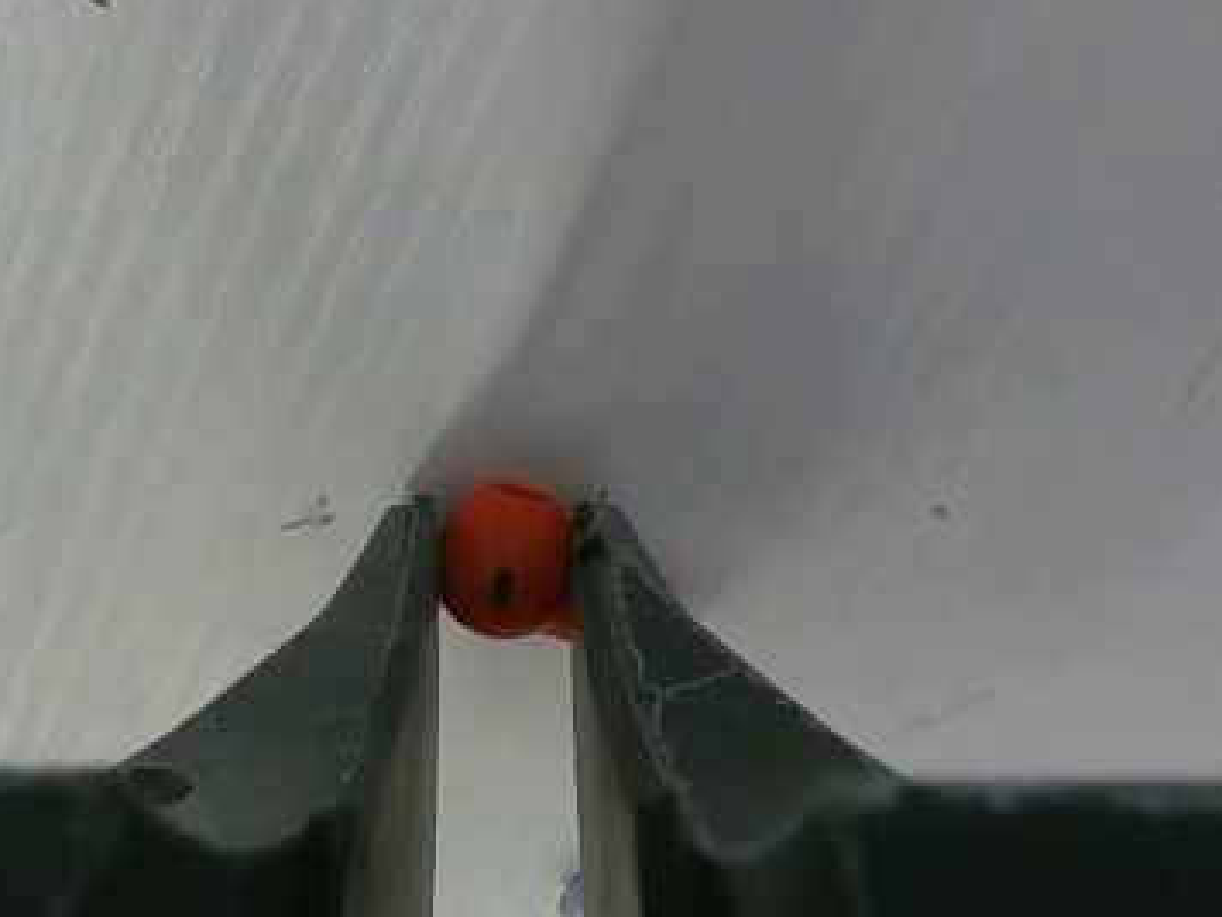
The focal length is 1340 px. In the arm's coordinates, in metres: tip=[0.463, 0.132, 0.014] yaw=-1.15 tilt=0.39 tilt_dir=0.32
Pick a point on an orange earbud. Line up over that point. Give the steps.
Orange earbud: pixel (502, 547)
Where the gripper would land: (511, 530)
Offset right in the image ≈ -0.001 m
Offset up in the image ≈ 0.002 m
Image right, in the arm's axes = (cos(yaw), sin(yaw)) = (cos(-1.15), sin(-1.15)) = (0.408, -0.913)
Image up, in the arm's axes = (-sin(yaw), cos(yaw)) = (0.913, 0.408)
Move = offset right * image right + offset up * image up = -0.001 * (0.408, -0.913) + 0.002 * (0.913, 0.408) = (0.001, 0.002) m
Goal = tip + move = (0.463, 0.132) + (0.001, 0.002) = (0.464, 0.134) m
Distance to move = sqrt(0.001^2 + 0.002^2) = 0.002 m
Lined up already (within 0.02 m)? 0.002 < 0.02, so yes
